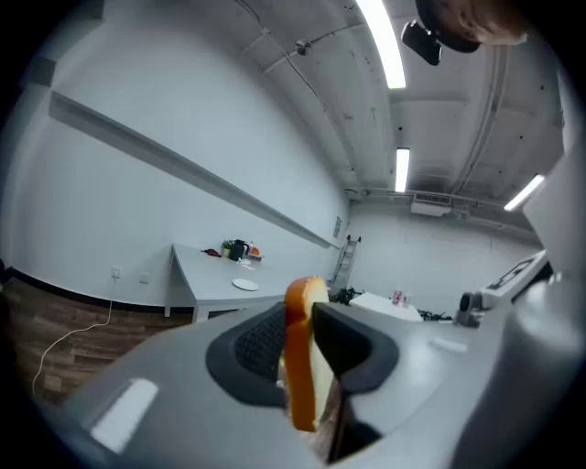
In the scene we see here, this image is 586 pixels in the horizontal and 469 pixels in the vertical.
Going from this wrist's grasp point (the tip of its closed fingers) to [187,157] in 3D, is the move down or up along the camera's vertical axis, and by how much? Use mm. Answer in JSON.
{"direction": "up", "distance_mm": 689}

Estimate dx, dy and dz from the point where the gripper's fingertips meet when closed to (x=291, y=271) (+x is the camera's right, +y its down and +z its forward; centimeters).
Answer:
(-5.4, 61.0, 229.5)

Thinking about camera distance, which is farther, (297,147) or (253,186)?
(297,147)

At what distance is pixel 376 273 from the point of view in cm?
315.1

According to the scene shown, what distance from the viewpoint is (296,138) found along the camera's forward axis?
1.81 m

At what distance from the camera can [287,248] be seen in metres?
2.25

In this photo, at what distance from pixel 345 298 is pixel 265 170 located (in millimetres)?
2875

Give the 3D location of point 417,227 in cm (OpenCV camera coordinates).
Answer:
(318.3, -17.6, 288.7)

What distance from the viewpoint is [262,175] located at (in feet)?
4.93

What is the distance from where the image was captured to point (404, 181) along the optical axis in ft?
6.62

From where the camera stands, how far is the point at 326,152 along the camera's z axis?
2.48 metres

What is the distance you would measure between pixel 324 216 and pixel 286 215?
113.9cm

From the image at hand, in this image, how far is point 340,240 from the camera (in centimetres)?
364.6

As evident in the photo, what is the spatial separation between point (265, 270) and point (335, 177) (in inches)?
103.92

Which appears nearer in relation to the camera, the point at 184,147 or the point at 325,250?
the point at 184,147

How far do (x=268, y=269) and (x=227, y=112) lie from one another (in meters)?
1.66

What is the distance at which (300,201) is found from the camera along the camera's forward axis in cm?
211.9

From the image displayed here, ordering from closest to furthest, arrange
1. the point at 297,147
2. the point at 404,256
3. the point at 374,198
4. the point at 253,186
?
the point at 253,186 → the point at 297,147 → the point at 404,256 → the point at 374,198

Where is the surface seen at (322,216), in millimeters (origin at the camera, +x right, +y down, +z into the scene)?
(573, -357, 2725)

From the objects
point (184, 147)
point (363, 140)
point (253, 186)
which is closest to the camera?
point (184, 147)

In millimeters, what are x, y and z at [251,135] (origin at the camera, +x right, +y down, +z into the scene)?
(-468, -1087, 1284)

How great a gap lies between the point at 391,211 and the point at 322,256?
2342 millimetres

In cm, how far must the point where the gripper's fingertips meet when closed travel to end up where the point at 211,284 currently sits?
66.1

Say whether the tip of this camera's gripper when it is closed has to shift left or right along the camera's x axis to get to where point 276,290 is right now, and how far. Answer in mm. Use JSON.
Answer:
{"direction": "left", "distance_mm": 116}

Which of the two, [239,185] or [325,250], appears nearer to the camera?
[239,185]

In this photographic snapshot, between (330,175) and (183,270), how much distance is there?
2948mm

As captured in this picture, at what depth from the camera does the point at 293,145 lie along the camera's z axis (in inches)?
70.74
